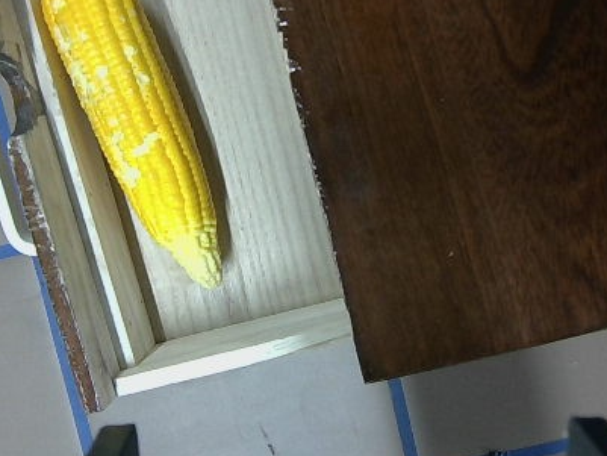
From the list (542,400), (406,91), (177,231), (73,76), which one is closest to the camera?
(406,91)

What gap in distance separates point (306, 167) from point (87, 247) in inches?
5.03

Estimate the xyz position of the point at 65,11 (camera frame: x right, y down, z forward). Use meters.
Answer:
(-0.120, -0.109, 0.346)

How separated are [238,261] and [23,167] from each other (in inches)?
5.23

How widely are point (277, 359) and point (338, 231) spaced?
253 mm

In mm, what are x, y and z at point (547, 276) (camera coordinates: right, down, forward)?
(107, 21, 312)

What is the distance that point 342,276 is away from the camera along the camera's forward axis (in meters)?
0.313

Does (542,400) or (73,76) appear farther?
(542,400)

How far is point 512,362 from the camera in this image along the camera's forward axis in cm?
53.7

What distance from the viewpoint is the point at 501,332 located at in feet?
1.033

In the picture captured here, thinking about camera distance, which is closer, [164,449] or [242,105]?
[242,105]

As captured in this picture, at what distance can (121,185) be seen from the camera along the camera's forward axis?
1.252ft

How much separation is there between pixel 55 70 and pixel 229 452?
0.326 meters

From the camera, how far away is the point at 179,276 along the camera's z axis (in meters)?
0.415

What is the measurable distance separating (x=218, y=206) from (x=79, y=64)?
11.1 cm

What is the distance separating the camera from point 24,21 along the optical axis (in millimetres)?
353

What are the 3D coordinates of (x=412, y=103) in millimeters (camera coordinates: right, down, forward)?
(47, -54, 303)

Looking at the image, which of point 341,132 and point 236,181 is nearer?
point 341,132

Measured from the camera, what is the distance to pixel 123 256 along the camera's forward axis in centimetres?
40.0

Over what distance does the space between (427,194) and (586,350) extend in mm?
295

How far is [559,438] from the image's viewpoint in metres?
0.544

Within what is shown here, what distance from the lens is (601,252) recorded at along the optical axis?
0.309 m

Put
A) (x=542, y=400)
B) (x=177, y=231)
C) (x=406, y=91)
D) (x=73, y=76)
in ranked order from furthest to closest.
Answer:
(x=542, y=400), (x=177, y=231), (x=73, y=76), (x=406, y=91)
